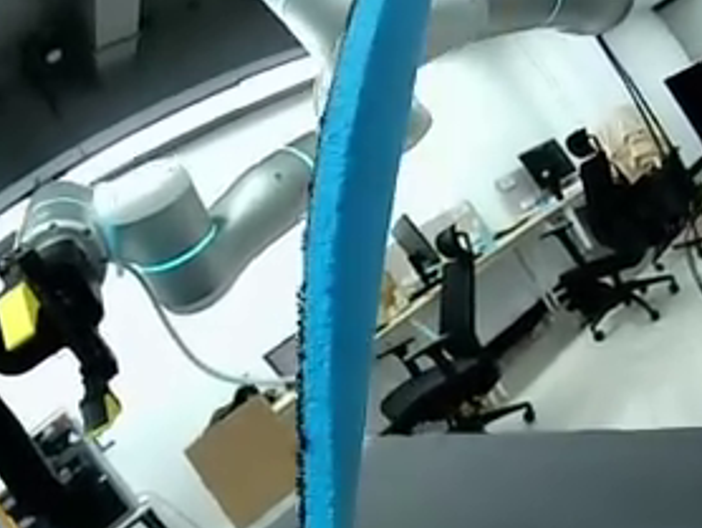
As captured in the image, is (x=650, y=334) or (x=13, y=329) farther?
(x=650, y=334)

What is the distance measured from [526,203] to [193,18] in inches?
117.77

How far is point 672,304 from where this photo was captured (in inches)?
106.37

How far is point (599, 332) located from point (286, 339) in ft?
6.237

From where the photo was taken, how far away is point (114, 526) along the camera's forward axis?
2.184 m

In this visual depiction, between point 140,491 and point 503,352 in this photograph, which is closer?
point 140,491

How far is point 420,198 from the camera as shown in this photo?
4.023m

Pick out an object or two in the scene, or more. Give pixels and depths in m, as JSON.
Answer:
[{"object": "insole", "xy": [349, 276], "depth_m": 0.078}]

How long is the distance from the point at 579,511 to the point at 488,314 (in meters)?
3.745

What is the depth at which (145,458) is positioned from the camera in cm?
279.2

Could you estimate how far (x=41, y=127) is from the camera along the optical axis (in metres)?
2.896

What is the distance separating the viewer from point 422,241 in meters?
3.366

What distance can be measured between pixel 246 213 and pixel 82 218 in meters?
0.201

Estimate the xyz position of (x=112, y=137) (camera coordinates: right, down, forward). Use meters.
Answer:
(-1.427, -0.855, 3.021)

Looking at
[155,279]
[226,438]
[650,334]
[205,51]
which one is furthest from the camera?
[205,51]

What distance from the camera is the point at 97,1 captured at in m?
2.341

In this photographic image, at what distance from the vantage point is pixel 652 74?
16.455 feet

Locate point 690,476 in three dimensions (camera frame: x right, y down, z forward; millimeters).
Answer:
(258, 139, 318)
